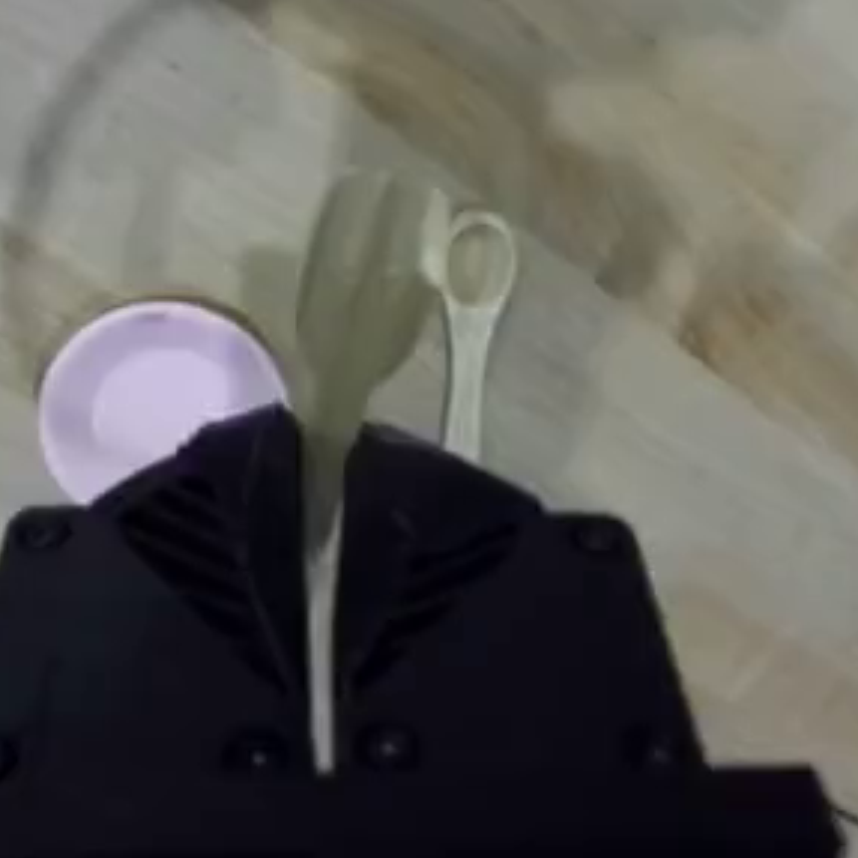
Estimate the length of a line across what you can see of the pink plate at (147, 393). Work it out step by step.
Real size ~ 7.4 cm
Edges: (41, 435), (246, 331)
Apparent size = sqrt((246 - 41)**2 + (435 - 331)**2) = 230 px
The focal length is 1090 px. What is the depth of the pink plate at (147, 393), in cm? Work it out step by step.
Depth = focal length * real size / apparent size = 1090 * 7.4 / 230 = 35.1 cm
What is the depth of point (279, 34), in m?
0.319
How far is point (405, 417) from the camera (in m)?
0.360
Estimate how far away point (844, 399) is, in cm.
36.8
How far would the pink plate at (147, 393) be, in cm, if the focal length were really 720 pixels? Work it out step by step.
Depth = focal length * real size / apparent size = 720 * 7.4 / 230 = 23.2 cm
